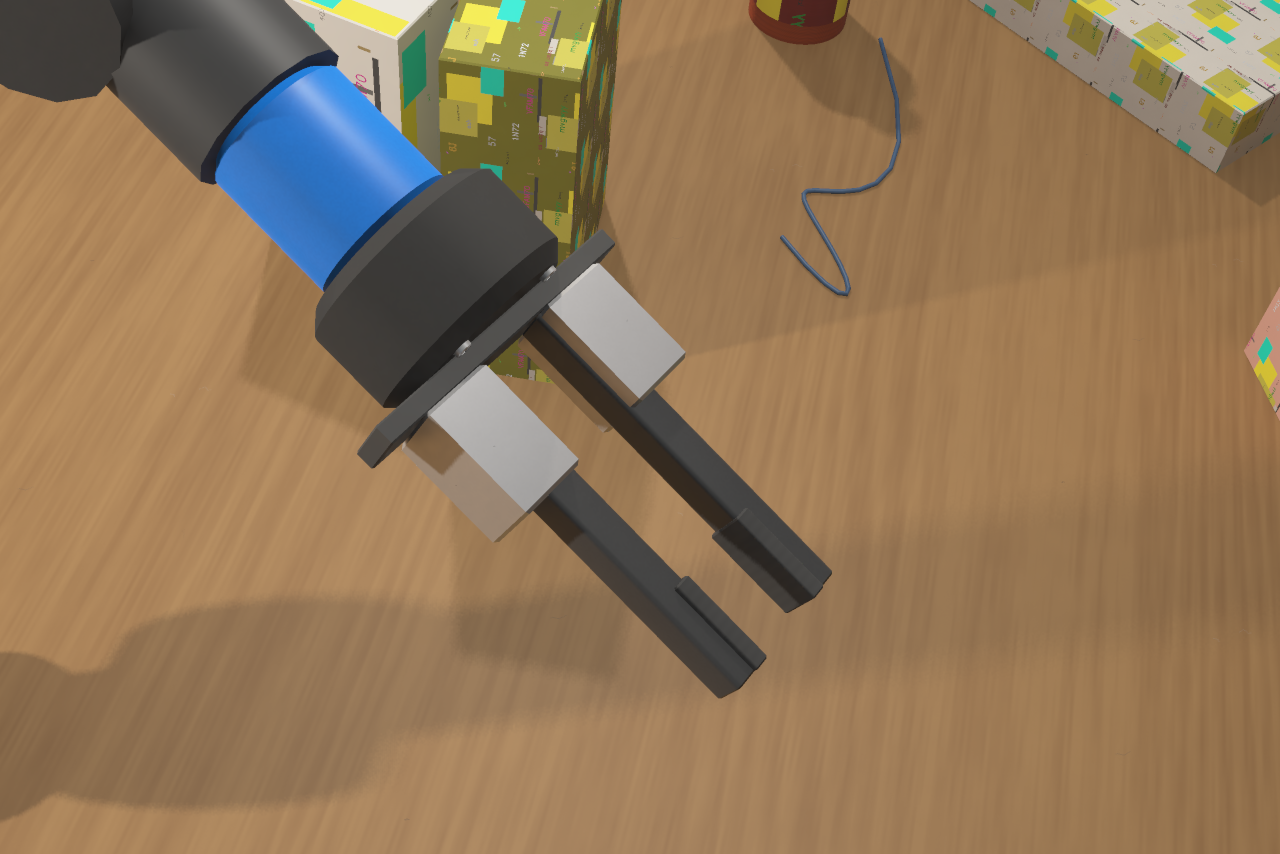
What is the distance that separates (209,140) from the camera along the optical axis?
0.39 m

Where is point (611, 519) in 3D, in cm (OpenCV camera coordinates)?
(-0.7, 2.3, 40.0)

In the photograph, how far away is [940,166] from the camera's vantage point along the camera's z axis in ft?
3.33

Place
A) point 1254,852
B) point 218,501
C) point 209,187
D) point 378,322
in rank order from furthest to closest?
point 209,187, point 218,501, point 1254,852, point 378,322

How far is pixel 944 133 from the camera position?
40.76 inches

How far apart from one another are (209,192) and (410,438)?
60.1 centimetres

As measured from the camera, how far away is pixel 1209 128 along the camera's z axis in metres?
1.02

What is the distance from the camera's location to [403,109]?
2.703ft

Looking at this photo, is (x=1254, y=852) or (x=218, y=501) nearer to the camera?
(x=1254, y=852)

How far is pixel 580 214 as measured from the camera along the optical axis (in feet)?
2.69

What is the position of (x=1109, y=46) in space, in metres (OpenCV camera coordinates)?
(0.310, -0.252, 1.051)

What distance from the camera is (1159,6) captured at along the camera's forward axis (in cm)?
105.9

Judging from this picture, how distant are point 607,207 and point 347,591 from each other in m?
0.31

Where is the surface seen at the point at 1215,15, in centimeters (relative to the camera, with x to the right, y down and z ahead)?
(38.3, -27.4, 105.7)

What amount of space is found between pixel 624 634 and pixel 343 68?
1.062 feet

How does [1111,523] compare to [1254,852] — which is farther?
[1111,523]

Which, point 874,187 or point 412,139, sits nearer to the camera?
point 412,139

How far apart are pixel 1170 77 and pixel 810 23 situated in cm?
23.6

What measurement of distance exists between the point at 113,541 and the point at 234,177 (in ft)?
1.43

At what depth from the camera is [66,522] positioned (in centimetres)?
79.0

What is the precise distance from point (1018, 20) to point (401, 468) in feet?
1.85

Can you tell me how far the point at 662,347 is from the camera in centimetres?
42.0

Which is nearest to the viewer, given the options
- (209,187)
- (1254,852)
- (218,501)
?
(1254,852)
